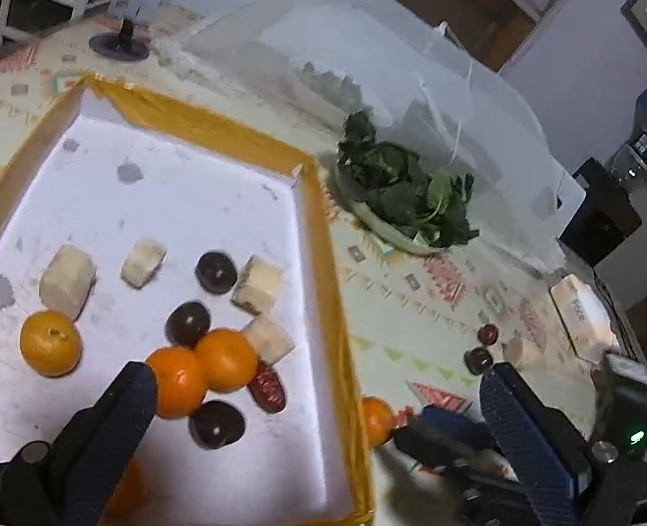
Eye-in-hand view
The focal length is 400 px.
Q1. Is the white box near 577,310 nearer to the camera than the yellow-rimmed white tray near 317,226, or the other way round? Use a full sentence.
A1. For the yellow-rimmed white tray near 317,226 versus the white box near 577,310, closer to the camera is the yellow-rimmed white tray.

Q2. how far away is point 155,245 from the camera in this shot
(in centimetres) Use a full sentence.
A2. Point 155,245 appears at a camera distance of 22.9 centimetres.

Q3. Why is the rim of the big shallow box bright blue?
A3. The rim of the box isn't blue; it is yellow.

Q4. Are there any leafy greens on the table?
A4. Yes, there is a bunch of dark leafy greens on the table.

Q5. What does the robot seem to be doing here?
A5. Sorting or picking up food items

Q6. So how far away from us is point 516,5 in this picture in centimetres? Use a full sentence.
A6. The estimated depth of point 516,5 from the camera is 116.3 centimetres.

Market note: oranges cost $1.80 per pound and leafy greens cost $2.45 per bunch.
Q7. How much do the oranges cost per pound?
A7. $1.80 per pound

